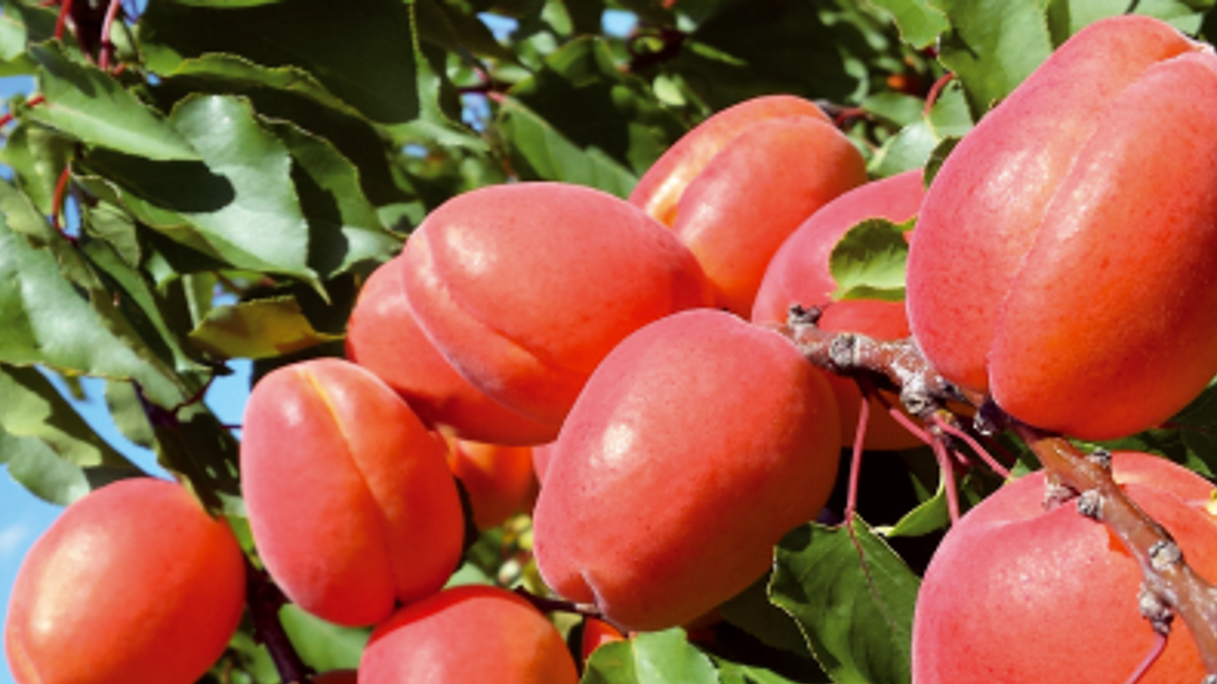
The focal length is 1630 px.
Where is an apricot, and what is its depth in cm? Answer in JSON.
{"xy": [1098, 235], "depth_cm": 23.0}
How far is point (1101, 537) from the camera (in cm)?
22.6
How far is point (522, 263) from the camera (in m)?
0.288
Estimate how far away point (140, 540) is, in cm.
34.2
